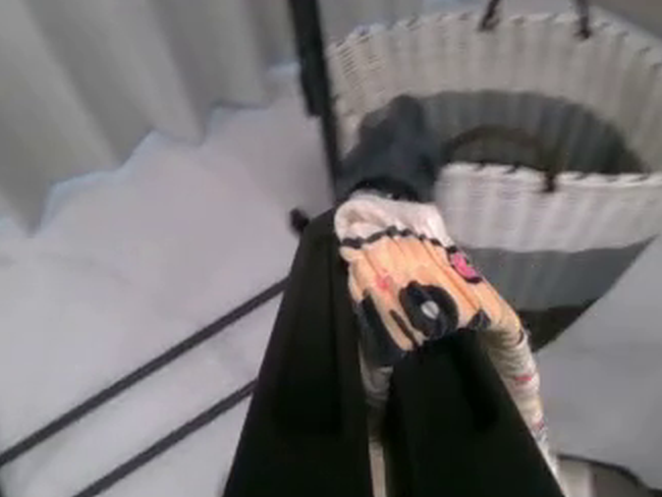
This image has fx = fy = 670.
which farther pixel x=168, y=170 or pixel x=31, y=414 = pixel x=168, y=170
distance between pixel x=286, y=84 and pixel x=548, y=135 = 70.4 cm
3D distance between pixel x=96, y=84 and pixel x=31, y=414 = 65.3 cm
